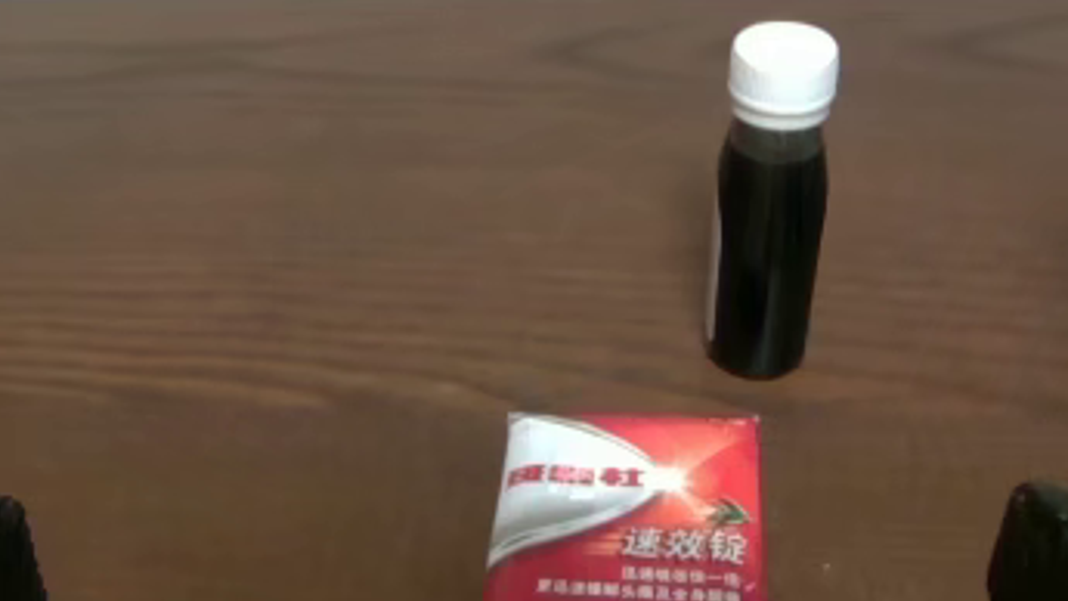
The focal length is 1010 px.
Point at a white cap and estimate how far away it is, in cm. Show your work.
Location: (781, 54)
Edge pixels: (732, 75), (837, 75)
Apparent span = 837 - 732 = 105 px
Physical span ~ 2.8 cm
Depth = focal length * physical span / apparent span = 1010 * 2.8 / 105 = 26.9 cm
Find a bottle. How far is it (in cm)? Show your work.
Location: (769, 165)
Edge pixels: (716, 195), (824, 205)
Apparent span = sqrt((824 - 716)**2 + (205 - 195)**2) = 108 px
Physical span ~ 3.1 cm
Depth = focal length * physical span / apparent span = 1010 * 3.1 / 108 = 29.0 cm
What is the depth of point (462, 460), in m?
0.311
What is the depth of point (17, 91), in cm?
52.7
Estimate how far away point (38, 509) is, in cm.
30.6
